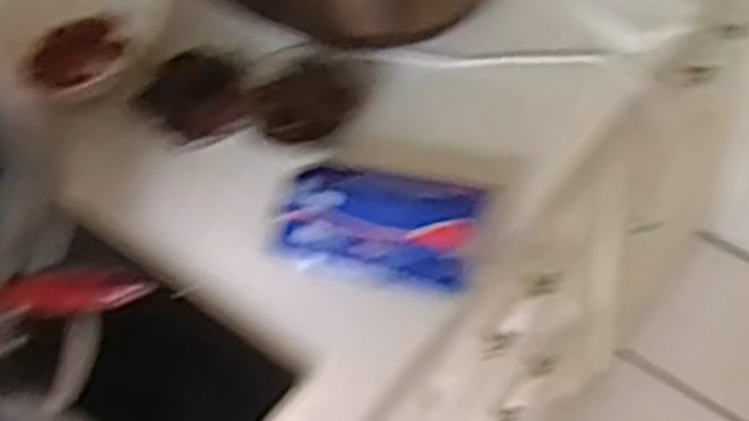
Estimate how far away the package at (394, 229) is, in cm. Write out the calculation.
Edge pixels: (275, 210), (475, 245)
True size ≈ 17.0 cm
Size in the image = √((475 - 275)² + (245 - 210)²) = 203 px
Focal length ≈ 960 px
Depth = focal length · true size / size in the image = 960 · 17.0 / 203 = 80.4 cm
